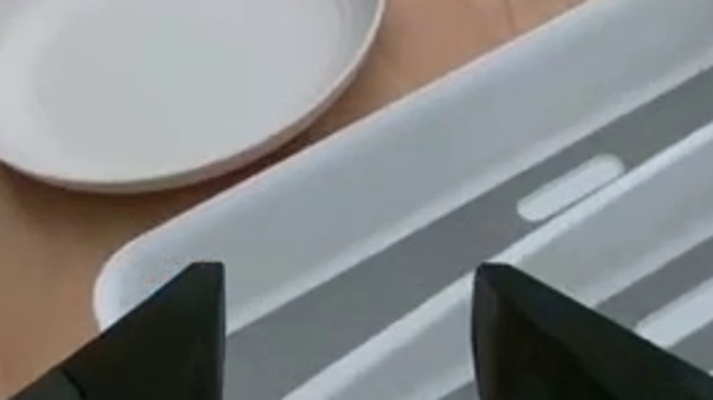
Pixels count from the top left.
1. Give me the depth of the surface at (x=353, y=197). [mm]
288 mm.
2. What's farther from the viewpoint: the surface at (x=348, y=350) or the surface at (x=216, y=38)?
The surface at (x=216, y=38).
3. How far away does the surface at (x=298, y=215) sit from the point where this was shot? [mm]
280 mm.
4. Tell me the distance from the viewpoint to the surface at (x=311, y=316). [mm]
291 mm.
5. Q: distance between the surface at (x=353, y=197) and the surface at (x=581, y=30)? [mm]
96 mm.
